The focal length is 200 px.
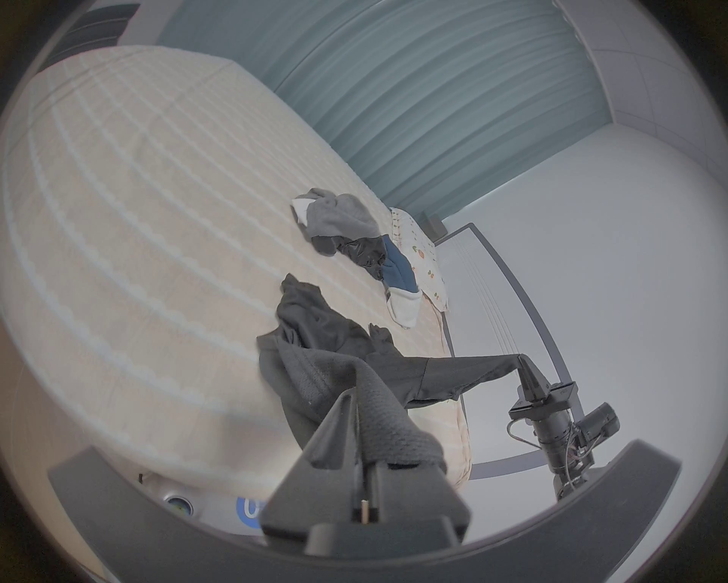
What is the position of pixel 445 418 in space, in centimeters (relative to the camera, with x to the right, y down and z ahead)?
(28.1, 43.4, 56.5)

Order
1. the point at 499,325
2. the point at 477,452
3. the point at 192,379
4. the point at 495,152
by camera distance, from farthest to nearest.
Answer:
the point at 495,152, the point at 499,325, the point at 477,452, the point at 192,379

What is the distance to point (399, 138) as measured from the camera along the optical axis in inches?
47.73

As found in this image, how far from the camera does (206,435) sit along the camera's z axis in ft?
0.482

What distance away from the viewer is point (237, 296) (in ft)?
0.845

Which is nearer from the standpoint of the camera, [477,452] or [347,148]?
[477,452]

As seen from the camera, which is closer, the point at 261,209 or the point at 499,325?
the point at 261,209

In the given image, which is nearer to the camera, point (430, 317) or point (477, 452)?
point (477, 452)

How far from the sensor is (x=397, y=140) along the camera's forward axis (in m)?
1.221

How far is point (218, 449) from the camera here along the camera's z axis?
14.7cm

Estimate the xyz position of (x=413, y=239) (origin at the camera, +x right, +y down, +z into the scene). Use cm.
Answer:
(25.8, -26.3, 96.8)

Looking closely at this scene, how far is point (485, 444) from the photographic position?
521mm

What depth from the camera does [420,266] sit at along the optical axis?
89.9 cm

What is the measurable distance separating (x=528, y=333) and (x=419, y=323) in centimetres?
47.9

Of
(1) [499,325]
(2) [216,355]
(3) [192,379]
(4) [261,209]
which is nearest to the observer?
(3) [192,379]

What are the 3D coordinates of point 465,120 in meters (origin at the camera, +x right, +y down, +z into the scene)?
(0.753, -1.246, 1.048)

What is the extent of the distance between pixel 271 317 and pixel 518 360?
37.5 centimetres

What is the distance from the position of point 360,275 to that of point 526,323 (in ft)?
2.441

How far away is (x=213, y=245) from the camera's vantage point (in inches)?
10.01

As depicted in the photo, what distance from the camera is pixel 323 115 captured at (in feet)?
3.620

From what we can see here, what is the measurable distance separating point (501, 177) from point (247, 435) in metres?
2.094

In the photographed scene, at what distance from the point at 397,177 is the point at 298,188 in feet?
3.936

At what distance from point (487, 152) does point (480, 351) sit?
1.512 m
